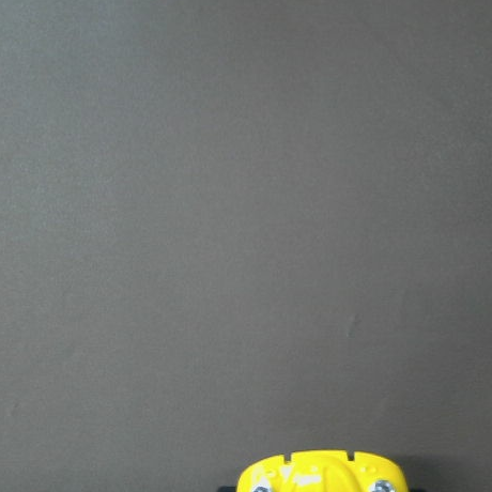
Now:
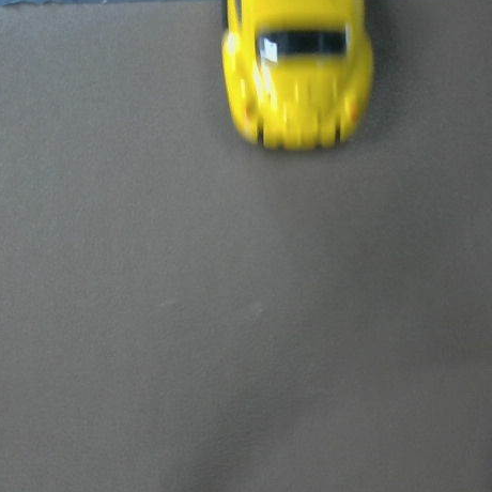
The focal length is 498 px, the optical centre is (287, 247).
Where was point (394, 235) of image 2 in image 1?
out of view
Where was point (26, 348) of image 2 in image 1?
out of view
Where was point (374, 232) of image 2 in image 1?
out of view
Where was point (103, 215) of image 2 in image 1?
out of view
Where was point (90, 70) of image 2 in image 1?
out of view
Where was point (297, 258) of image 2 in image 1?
out of view
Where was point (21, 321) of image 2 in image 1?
out of view
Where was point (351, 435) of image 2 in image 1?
out of view
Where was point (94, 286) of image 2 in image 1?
out of view
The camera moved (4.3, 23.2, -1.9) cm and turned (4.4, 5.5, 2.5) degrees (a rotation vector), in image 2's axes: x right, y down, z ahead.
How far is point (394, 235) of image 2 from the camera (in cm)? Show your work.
In image 1: out of view, so can't triangulate
Depth ≈ 16.3 cm
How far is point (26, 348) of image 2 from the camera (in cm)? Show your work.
In image 1: out of view, so can't triangulate
Depth ≈ 14.9 cm
